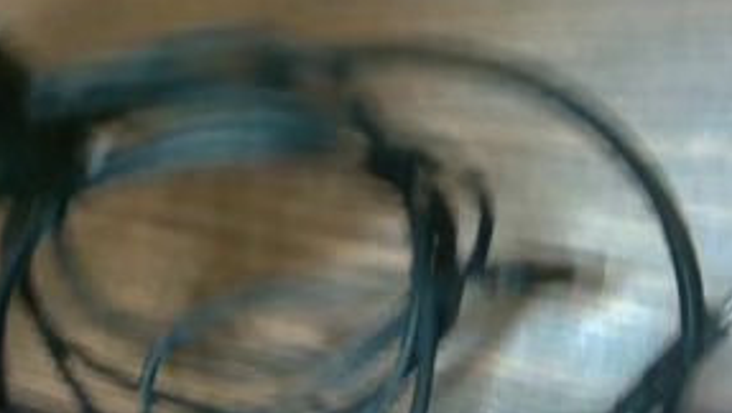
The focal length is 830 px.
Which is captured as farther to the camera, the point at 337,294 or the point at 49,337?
the point at 49,337

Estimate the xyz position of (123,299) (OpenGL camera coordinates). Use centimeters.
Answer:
(-8.5, -3.3, -28.7)

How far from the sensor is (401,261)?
252mm

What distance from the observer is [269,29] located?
281 millimetres

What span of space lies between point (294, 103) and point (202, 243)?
116 millimetres

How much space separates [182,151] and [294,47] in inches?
4.35

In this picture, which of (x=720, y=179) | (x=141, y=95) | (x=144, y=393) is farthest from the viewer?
(x=144, y=393)

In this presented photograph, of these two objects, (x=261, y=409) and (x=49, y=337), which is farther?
(x=49, y=337)

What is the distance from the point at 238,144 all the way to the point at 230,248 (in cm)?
10.2

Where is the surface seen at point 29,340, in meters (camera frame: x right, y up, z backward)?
(-0.125, -0.049, -0.299)

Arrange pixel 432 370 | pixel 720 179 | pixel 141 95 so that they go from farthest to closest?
pixel 432 370, pixel 720 179, pixel 141 95

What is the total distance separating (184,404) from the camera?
0.27 meters

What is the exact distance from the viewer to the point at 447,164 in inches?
9.90

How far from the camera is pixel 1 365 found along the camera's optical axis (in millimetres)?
303

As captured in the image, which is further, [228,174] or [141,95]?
[228,174]

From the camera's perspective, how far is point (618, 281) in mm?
229

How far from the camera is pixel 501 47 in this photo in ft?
0.82

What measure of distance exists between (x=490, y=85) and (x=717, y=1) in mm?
65

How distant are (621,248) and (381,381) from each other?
79 millimetres

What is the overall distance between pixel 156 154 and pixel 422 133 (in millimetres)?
104

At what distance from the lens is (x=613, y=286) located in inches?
9.03

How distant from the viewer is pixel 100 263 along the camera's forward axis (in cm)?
29.3

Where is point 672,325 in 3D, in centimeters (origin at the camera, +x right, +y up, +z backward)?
(8.1, -3.2, -22.3)
